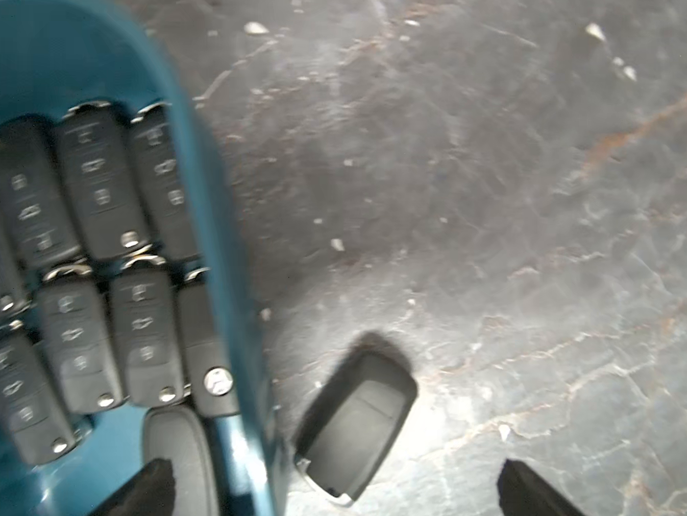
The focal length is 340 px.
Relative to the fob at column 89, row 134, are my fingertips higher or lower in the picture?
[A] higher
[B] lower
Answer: [B] lower
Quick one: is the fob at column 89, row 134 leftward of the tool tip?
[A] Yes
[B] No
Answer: [A] Yes
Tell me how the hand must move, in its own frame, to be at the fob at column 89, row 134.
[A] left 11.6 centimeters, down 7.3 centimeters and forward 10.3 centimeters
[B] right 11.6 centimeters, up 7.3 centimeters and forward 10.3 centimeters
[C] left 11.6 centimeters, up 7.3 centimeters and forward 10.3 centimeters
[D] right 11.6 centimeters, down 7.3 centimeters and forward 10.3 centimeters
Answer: [C] left 11.6 centimeters, up 7.3 centimeters and forward 10.3 centimeters
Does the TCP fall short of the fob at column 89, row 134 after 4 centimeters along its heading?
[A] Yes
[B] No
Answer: [A] Yes
